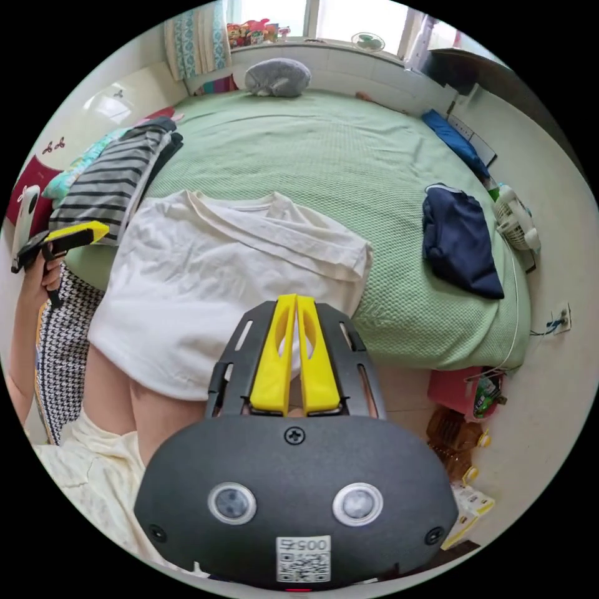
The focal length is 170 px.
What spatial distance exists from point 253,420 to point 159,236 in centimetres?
44.0

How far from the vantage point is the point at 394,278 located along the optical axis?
0.289 metres

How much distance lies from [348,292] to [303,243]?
112mm

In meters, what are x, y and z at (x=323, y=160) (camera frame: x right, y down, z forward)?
(0.056, -0.368, 0.359)

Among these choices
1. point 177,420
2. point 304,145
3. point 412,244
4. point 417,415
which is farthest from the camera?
point 417,415

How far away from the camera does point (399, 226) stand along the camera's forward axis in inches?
12.47

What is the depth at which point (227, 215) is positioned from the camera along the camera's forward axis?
0.308 m

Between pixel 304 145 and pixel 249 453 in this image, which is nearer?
pixel 249 453

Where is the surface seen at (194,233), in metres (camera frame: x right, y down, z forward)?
(-0.218, -0.142, 0.298)

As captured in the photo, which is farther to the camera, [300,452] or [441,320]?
[441,320]

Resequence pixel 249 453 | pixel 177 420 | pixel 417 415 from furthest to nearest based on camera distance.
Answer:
1. pixel 417 415
2. pixel 177 420
3. pixel 249 453

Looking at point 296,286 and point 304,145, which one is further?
point 304,145

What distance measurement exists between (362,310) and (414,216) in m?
0.278

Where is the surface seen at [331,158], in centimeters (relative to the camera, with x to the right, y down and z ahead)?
(7.8, -37.8, 36.2)

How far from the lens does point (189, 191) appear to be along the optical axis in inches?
12.62

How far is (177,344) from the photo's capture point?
205mm

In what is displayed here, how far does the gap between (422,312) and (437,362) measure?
0.133 m

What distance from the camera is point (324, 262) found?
27.9 cm

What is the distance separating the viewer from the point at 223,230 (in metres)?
0.297

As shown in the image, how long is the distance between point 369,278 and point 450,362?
0.278m

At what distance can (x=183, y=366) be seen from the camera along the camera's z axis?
7.88 inches

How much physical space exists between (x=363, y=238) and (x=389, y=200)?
144 millimetres

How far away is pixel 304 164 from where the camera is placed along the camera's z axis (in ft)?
1.152
